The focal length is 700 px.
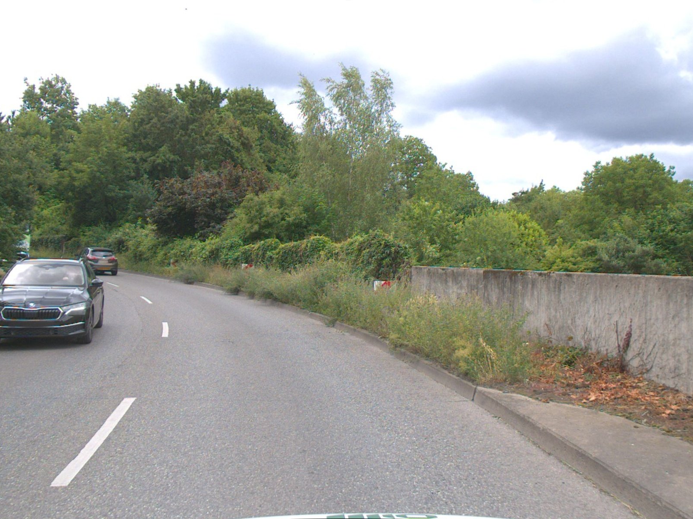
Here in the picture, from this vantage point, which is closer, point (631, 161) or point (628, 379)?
point (628, 379)

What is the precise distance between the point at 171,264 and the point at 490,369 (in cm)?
3317

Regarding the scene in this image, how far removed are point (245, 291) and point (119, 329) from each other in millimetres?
9792

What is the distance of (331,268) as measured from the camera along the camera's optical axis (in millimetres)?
18712

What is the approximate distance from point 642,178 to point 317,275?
64203 mm

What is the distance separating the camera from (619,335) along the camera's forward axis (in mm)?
8043

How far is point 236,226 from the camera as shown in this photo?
36.4 m

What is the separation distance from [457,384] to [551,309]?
2190mm

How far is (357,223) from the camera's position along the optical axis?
115ft

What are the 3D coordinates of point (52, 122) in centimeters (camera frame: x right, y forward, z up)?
(-3281, 7778, 1456)

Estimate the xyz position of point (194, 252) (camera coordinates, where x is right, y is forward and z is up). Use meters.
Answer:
(-7.83, 36.09, 0.35)

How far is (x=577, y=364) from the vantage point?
8213mm

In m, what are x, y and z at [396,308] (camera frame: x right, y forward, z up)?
(0.91, 12.53, -0.83)

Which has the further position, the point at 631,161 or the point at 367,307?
the point at 631,161

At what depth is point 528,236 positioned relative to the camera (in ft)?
145

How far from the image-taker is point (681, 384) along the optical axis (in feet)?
22.3

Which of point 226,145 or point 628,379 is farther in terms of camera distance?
point 226,145

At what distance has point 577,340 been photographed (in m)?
8.95

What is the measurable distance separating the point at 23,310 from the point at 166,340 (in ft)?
8.34

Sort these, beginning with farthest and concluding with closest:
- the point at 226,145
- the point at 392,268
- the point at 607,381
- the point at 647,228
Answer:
the point at 226,145 → the point at 647,228 → the point at 392,268 → the point at 607,381

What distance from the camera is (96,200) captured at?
5173 centimetres

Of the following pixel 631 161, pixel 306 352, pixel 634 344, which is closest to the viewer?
pixel 634 344

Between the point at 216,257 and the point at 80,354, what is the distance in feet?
78.9
